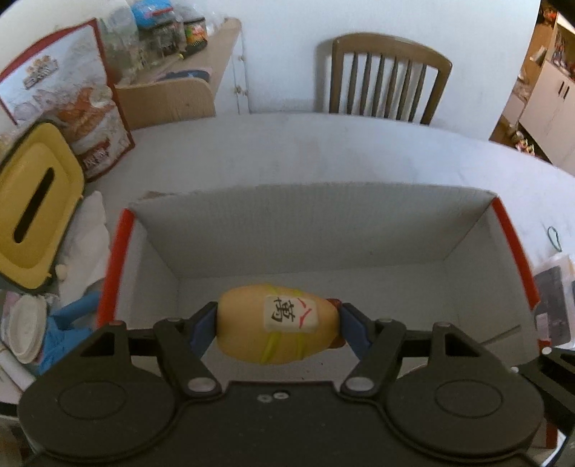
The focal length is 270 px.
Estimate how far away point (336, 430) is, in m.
0.045
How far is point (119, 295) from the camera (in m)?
0.134
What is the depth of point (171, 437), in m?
0.041
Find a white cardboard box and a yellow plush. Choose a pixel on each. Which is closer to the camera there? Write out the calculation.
White cardboard box: pixel (418, 255), depth ≈ 23.6 cm
Yellow plush: pixel (266, 323), depth ≈ 12.4 cm
Compare the depths: 12.4 < 23.6
Closer: yellow plush
